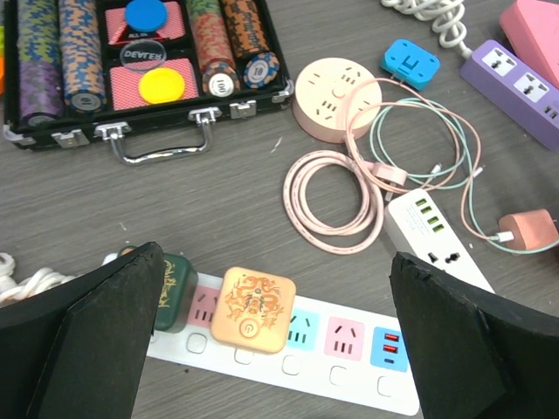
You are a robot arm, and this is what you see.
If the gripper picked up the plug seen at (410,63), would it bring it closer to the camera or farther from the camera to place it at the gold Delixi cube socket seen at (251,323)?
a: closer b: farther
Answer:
a
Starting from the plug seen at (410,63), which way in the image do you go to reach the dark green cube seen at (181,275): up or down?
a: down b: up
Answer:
a
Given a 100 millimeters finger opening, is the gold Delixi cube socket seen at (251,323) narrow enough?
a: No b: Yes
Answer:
b
